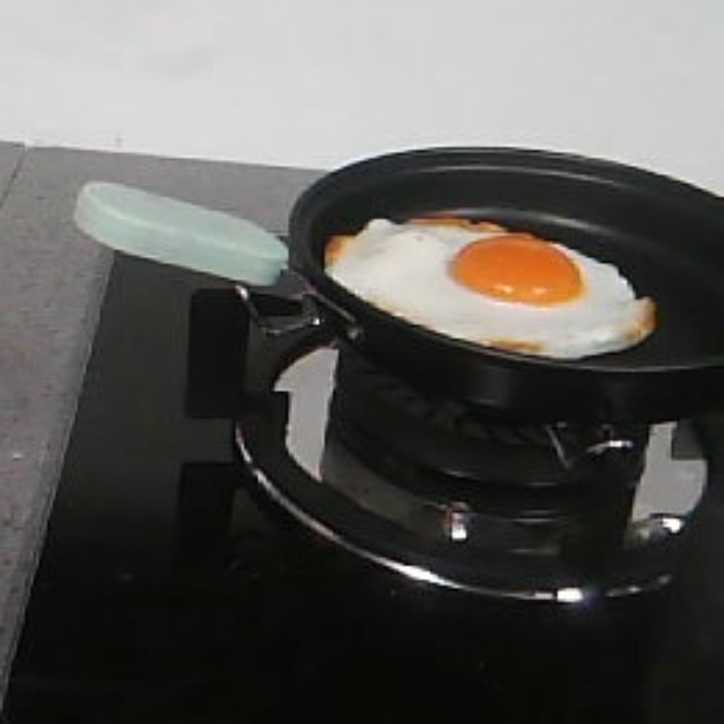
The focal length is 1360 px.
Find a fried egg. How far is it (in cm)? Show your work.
Location: (492, 281)
Edges: (329, 244), (652, 325)
Span in pixels = √((652 − 329)² + (325 − 244)²) = 333 px
True span ≈ 10.8 cm
Depth = focal length × true span ÷ span in pixels = 1360 × 10.8 ÷ 333 = 44.1 cm
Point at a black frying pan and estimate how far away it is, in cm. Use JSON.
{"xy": [719, 298], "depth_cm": 46.4}
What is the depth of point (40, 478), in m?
0.46
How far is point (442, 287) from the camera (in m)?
0.45
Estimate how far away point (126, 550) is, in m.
0.42
